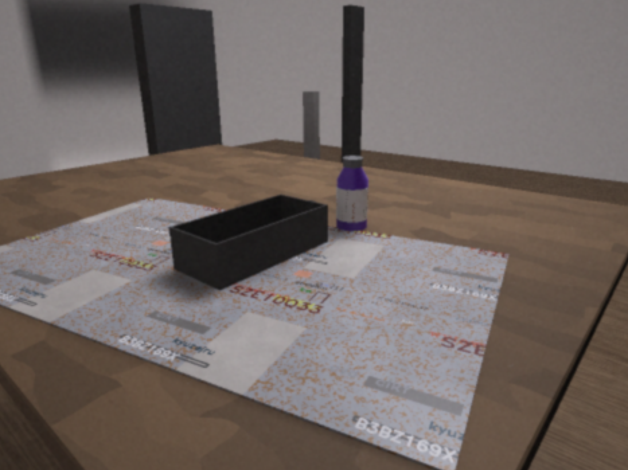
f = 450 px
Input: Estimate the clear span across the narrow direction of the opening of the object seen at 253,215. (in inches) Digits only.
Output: 3.4
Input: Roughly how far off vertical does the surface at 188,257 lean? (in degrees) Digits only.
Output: 0
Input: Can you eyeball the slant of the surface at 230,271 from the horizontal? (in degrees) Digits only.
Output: 90
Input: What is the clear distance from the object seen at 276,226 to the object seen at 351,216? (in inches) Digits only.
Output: 2.1
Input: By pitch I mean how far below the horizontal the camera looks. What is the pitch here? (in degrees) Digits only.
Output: 20
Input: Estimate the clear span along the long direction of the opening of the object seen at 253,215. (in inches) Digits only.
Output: 7.5
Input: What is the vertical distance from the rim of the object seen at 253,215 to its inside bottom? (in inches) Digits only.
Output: 2.1
